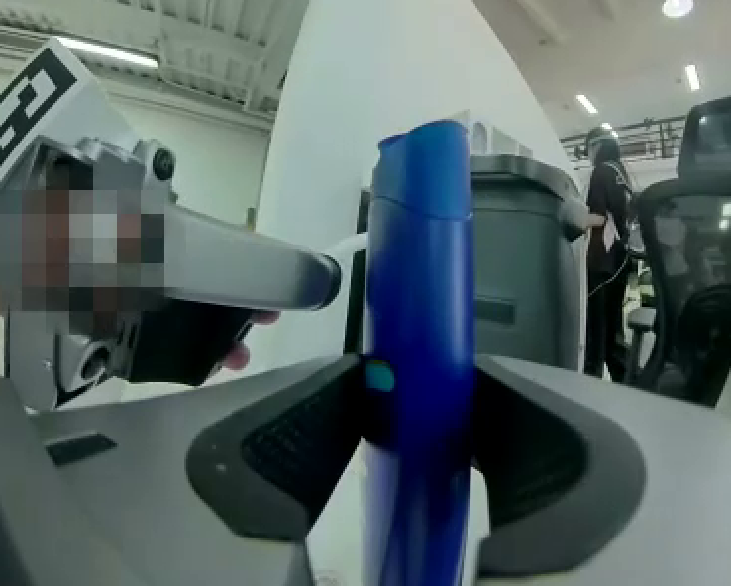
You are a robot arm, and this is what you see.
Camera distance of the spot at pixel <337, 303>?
2.8 feet

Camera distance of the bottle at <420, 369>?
0.3 feet

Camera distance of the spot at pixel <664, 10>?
6.0 feet

